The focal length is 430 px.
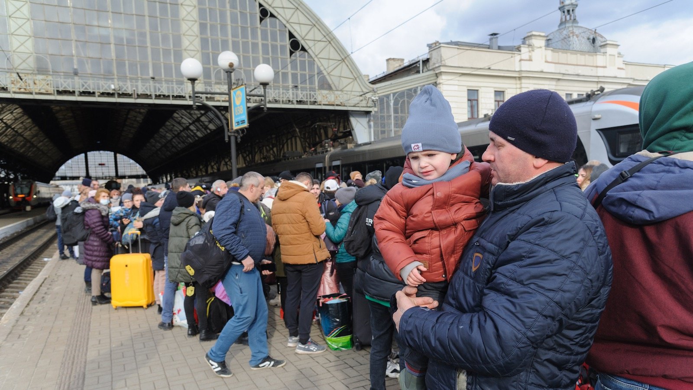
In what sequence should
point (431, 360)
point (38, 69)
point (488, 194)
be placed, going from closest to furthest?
point (431, 360), point (488, 194), point (38, 69)

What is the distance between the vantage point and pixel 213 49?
23.8 meters

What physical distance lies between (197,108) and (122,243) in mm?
20621

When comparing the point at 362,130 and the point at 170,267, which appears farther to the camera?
the point at 362,130

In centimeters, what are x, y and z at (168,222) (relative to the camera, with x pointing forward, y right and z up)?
(650, -268, -42)

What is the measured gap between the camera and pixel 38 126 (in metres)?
38.8

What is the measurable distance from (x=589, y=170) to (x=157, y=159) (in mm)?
66990

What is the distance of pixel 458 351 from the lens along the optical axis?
4.88ft

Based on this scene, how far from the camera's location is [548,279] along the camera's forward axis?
138cm

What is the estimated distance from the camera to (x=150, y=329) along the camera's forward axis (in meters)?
6.30

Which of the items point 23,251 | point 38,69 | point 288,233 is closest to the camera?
point 288,233

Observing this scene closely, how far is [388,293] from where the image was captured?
10.8 feet

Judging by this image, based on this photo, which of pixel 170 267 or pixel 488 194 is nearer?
pixel 488 194

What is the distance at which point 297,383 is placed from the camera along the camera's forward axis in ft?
14.4

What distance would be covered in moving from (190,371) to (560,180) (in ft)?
15.0

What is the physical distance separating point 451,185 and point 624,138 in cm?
905

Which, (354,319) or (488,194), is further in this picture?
(354,319)

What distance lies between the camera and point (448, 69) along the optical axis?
27766mm

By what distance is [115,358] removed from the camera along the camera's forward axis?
527 cm

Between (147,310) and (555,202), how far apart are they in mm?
7353

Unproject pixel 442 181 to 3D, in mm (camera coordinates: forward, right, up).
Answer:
(2033, 453, 64)

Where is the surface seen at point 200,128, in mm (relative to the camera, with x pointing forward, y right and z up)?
(37062, -12551, 5725)

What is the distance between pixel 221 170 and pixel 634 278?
45155 millimetres
